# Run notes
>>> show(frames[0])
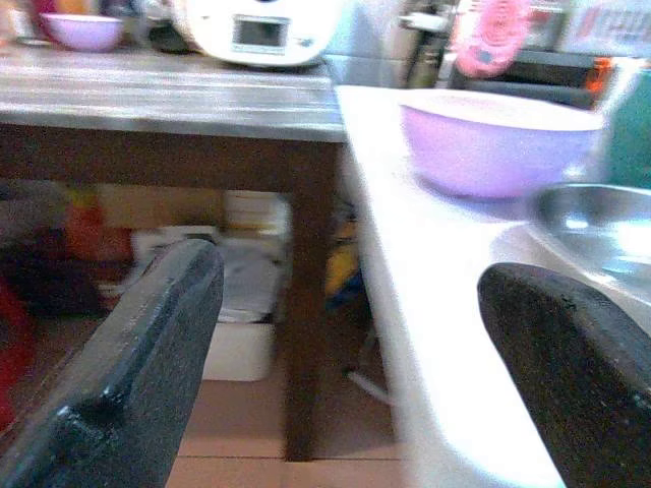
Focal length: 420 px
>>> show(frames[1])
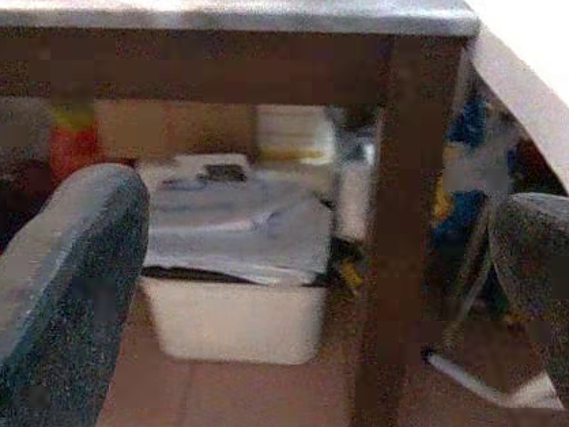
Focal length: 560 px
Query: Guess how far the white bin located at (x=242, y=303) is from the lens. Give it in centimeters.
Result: 93.7cm or so.
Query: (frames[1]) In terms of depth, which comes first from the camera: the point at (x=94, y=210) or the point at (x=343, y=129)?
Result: The point at (x=94, y=210) is closest.
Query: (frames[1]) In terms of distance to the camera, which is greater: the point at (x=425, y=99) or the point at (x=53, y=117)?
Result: the point at (x=53, y=117)
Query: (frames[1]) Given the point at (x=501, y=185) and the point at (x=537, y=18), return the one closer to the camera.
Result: Closer: the point at (x=537, y=18)
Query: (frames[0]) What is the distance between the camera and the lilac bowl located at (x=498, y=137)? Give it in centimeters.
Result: About 25.1cm from the camera.
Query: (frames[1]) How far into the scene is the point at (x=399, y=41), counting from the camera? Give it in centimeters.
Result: Depth: 44.9cm.
